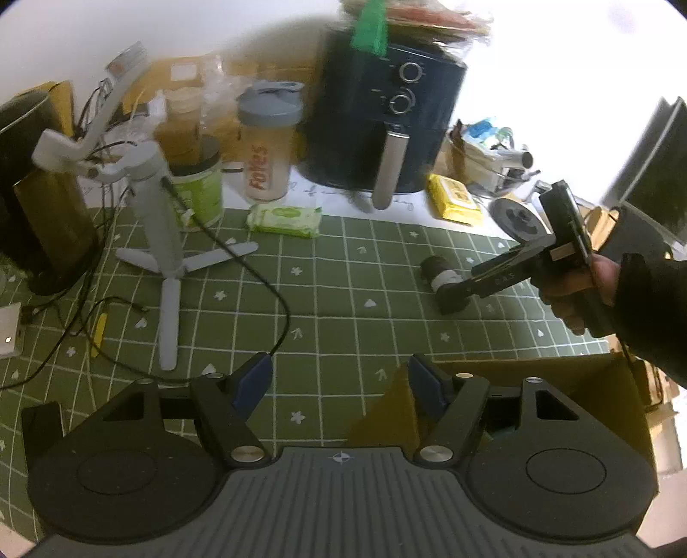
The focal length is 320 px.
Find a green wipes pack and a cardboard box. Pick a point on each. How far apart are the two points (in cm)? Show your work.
Green wipes pack: at (284, 220), depth: about 45.0 cm
Cardboard box: at (583, 379), depth: about 25.3 cm
Gap across the image: about 38.8 cm
Depth gap = 45.0 - 25.3 = 19.7 cm
Distance = sqrt(gap across the image^2 + depth gap^2) = sqrt(38.8^2 + 19.7^2) = 43.5 cm
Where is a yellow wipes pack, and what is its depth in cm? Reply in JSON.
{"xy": [455, 200], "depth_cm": 55.2}
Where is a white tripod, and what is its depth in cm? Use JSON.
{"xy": [161, 241], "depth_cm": 29.8}
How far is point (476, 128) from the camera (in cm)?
53.7
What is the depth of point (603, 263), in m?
0.253
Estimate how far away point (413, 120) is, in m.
0.443
